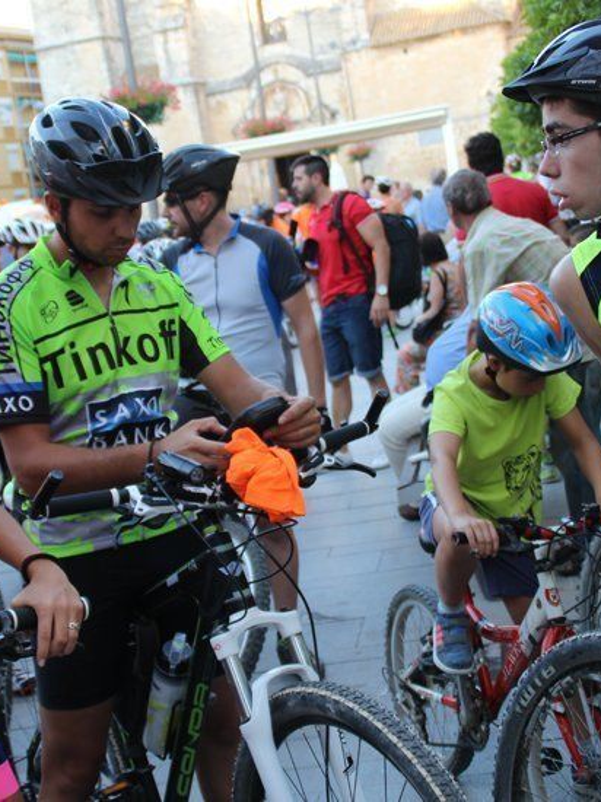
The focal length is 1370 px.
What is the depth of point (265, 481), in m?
2.924
